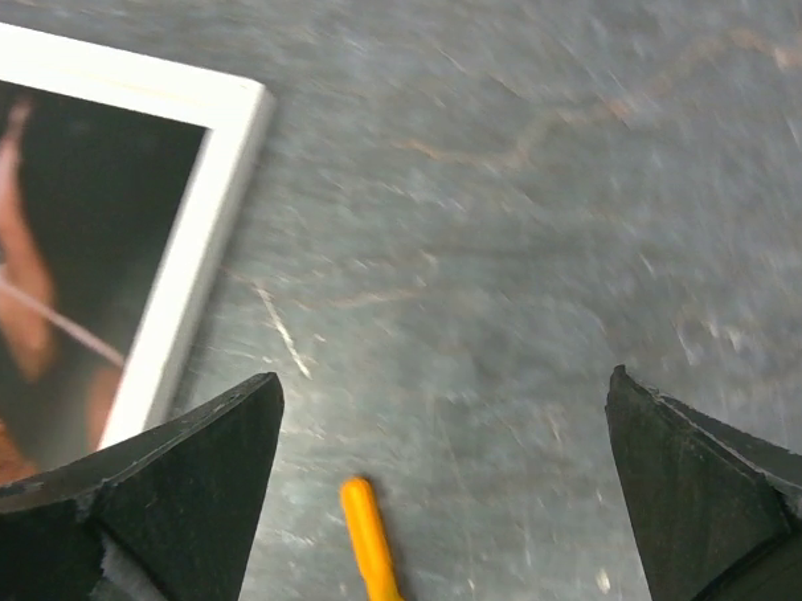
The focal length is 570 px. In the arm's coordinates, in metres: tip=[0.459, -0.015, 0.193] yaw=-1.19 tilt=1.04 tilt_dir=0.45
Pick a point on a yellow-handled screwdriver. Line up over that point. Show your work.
Yellow-handled screwdriver: pixel (359, 503)
Going straight down, the gripper lands at: (479, 396)
Gap right in the picture: about -0.065 m
Gap up in the picture: about -0.059 m
Picture right, in the arm's axes = (cos(yaw), sin(yaw)) = (cos(-1.19), sin(-1.19)) = (0.372, -0.928)
Picture up, in the arm's axes = (-sin(yaw), cos(yaw)) = (0.928, 0.372)
Move = gap right * picture right + gap up * picture up = -0.065 * (0.372, -0.928) + (-0.059) * (0.928, 0.372) = (-0.079, 0.038) m
Target = tip + move = (0.459, -0.015) + (-0.079, 0.038) = (0.380, 0.023) m
Distance to move = sqrt((-0.079)^2 + 0.038^2) = 0.088 m
Lined up already (within 0.02 m)? 0.088 >= 0.02, so no
